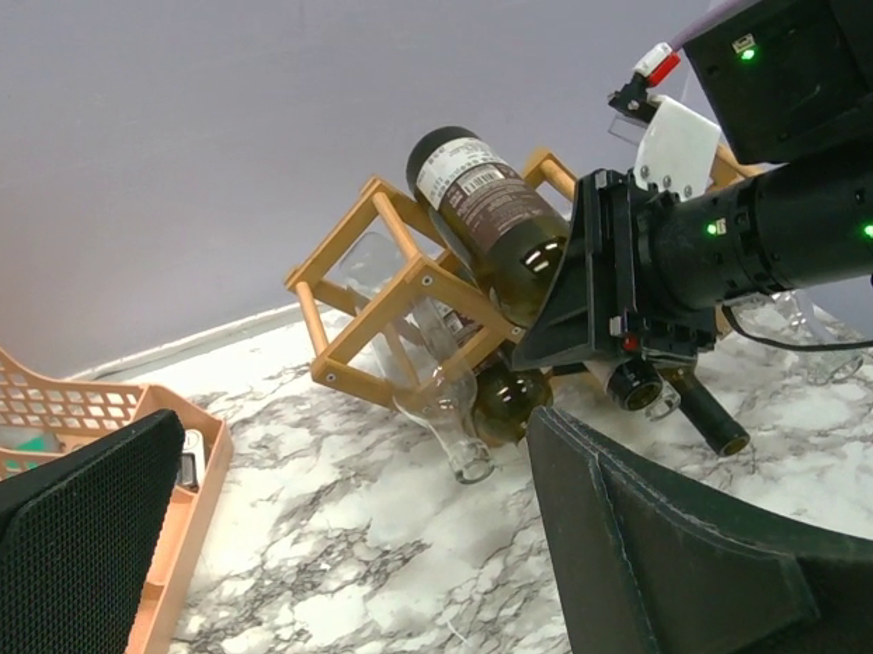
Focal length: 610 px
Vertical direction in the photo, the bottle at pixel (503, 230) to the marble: down.
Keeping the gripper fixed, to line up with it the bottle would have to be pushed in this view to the left.
